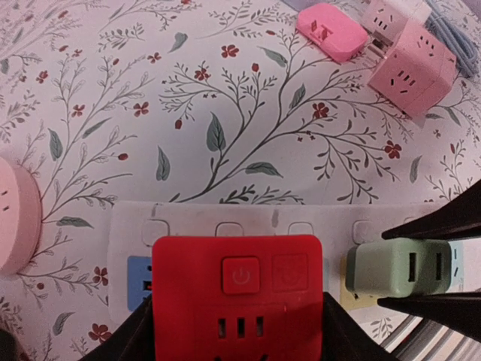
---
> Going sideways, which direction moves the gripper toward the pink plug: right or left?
Left.
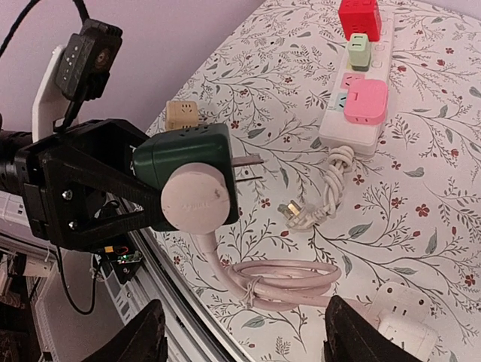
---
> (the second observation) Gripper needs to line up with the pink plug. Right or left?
Right.
